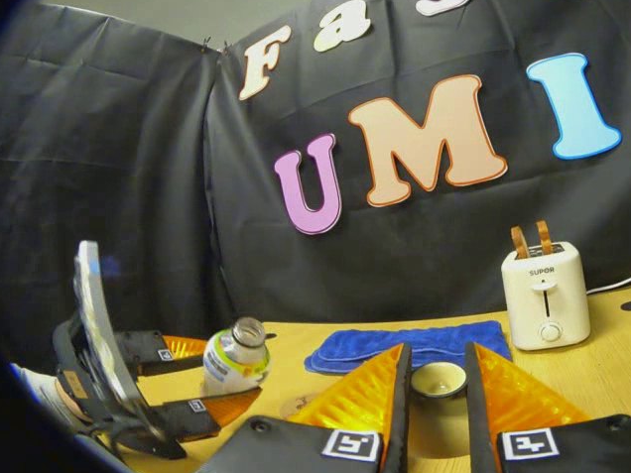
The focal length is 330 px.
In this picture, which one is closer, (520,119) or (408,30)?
(520,119)

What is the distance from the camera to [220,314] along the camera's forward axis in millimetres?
1238

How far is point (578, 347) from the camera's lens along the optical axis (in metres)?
0.33

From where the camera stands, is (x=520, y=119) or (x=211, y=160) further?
(x=211, y=160)

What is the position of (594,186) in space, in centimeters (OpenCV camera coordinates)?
(59.4, -11.7, 48.8)

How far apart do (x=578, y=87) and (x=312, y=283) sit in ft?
3.24

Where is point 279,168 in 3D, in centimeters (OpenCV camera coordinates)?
(-13.6, -26.0, 109.5)

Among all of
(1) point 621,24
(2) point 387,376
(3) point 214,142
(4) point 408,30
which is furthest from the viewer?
(3) point 214,142

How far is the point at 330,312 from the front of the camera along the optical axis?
0.97 meters

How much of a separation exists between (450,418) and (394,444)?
1.69 inches

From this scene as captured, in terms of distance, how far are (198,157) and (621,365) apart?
1.56 metres

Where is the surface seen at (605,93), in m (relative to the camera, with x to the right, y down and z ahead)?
(0.645, -0.390, 0.443)

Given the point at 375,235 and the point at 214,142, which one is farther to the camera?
the point at 214,142

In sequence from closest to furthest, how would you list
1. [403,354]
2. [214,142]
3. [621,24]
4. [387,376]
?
[387,376] < [403,354] < [621,24] < [214,142]

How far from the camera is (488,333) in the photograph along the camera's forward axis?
45.9 centimetres

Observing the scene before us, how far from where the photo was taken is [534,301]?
14.44 inches

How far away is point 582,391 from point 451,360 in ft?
0.65

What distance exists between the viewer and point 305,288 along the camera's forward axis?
102.1cm

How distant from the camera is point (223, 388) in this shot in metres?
0.26

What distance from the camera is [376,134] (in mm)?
854

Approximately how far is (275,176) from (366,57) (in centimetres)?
54.9

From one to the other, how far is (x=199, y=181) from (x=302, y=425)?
1389 mm

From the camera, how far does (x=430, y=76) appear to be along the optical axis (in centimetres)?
77.3
